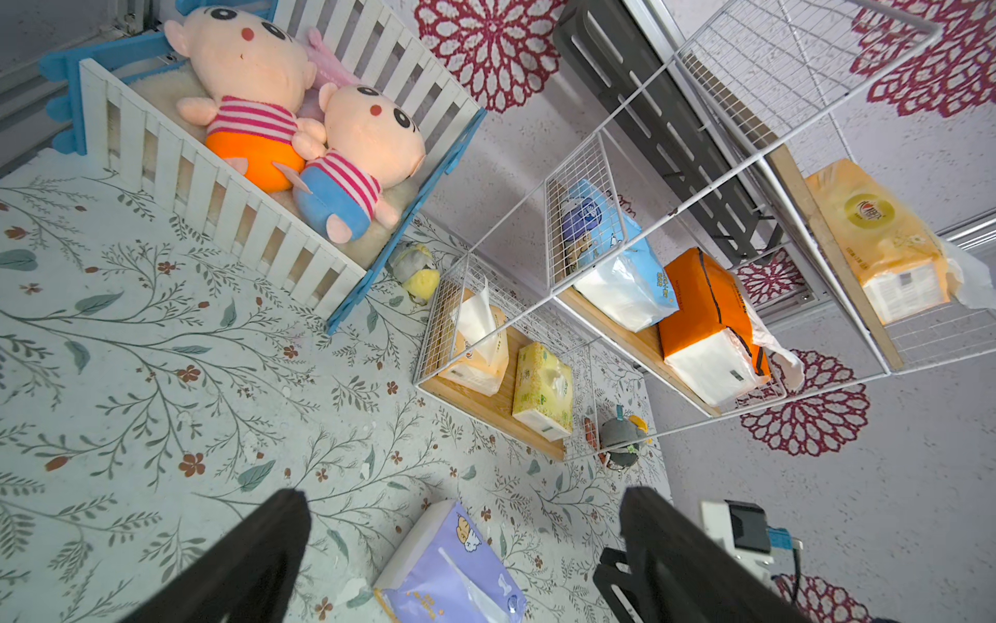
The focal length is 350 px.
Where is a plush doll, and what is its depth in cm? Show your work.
Position in the image: (253, 70)
Opposite edges: (207, 131), (285, 32)
Size in pixels = √((285 - 207)² + (131 - 32)²) = 126 px
True size ≈ 12.5 cm
Distance from the camera = focal length · true size / size in pixels = 350 · 12.5 / 126 = 34.7 cm
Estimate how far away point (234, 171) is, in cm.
32.4
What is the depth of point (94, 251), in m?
0.31
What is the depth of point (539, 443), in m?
0.56
